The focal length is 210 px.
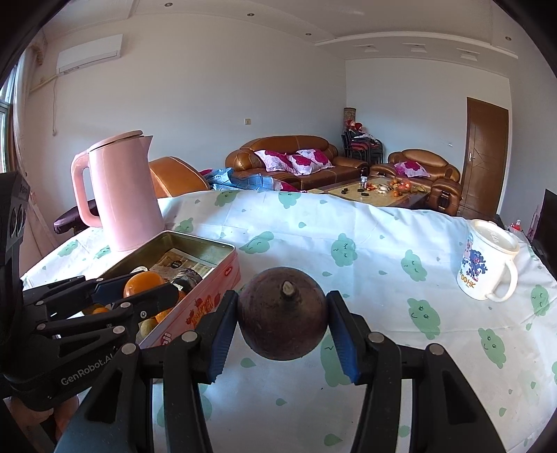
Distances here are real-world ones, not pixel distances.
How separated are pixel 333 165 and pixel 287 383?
3.29 metres

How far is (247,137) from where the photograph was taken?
2.69 m

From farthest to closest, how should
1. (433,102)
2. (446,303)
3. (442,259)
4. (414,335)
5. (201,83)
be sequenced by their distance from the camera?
(433,102) > (201,83) > (442,259) > (446,303) > (414,335)

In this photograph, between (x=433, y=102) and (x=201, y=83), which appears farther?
(x=433, y=102)

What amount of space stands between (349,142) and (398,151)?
98.1 cm

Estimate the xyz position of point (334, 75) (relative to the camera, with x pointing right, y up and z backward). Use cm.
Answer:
(108.3, 331.7, -327.2)

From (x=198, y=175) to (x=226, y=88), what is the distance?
181.4 centimetres

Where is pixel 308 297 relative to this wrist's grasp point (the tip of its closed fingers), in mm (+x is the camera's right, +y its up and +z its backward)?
(12, 9, 29)

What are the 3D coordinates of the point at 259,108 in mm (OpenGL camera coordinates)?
(-311, 1869, -2630)

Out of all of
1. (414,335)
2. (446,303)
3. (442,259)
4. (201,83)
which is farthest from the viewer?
(201,83)

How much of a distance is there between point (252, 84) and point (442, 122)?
3.29 metres

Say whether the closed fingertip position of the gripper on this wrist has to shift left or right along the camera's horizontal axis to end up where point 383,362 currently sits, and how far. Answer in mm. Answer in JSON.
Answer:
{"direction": "right", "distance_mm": 34}

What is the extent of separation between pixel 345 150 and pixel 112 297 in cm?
431.7

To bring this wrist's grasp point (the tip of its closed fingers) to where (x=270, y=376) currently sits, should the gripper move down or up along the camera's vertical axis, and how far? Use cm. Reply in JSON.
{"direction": "down", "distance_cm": 8.6}

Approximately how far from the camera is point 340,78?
3395mm

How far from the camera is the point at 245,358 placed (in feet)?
0.59

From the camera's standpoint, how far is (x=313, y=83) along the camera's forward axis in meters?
3.04

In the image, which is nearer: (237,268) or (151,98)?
(237,268)

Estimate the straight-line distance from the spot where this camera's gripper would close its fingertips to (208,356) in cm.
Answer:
6.7

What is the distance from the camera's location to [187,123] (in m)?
2.08

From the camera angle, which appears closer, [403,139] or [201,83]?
[201,83]

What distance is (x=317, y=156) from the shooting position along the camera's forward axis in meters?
2.89

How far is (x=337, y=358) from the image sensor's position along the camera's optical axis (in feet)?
0.58

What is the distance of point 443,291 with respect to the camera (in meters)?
0.24

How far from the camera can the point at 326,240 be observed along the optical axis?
360 mm

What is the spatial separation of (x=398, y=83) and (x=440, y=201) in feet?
8.21

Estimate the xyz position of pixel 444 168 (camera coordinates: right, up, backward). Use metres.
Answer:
(2.655, 1.165, -2.589)
